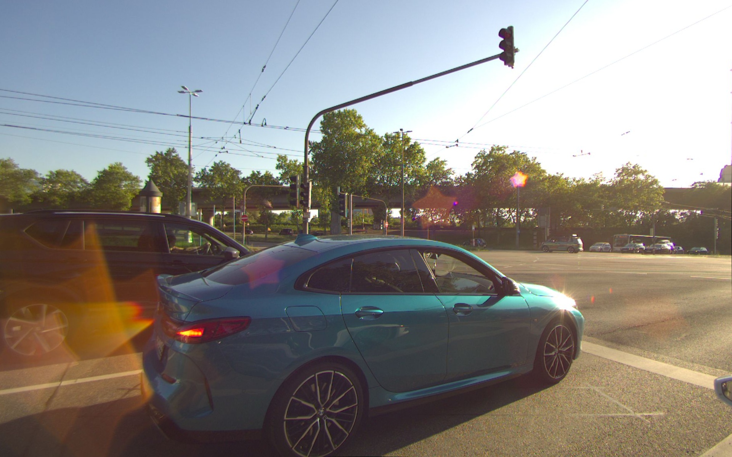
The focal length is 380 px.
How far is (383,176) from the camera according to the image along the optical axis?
198 feet

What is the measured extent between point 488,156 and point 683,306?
65.4m

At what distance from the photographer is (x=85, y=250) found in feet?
14.5

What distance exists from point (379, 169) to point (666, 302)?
48.1 metres

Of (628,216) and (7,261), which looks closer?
(7,261)

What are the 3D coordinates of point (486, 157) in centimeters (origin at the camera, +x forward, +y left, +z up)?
(6984, -2189, 1316)

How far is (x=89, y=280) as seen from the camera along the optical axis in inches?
175

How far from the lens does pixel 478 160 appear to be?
244 feet

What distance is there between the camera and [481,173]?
69.0 m

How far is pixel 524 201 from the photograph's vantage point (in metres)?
65.3

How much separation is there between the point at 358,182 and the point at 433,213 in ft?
73.0

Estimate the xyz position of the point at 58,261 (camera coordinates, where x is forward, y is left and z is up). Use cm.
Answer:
(422, 349, -33)

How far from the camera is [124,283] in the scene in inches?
180

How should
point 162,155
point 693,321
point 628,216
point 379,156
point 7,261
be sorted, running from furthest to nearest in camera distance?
1. point 628,216
2. point 162,155
3. point 379,156
4. point 693,321
5. point 7,261

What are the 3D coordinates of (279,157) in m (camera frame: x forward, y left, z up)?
(53.03, 12.65, 10.08)

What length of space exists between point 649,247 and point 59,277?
57.6 metres

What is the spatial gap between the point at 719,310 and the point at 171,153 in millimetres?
75573

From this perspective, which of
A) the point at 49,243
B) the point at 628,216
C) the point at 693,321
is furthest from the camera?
the point at 628,216

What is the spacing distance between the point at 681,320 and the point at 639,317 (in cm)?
66

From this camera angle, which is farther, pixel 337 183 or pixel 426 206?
pixel 426 206

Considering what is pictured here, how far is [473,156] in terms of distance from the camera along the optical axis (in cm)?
7388

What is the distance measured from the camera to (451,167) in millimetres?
77366

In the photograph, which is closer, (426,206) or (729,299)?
(729,299)
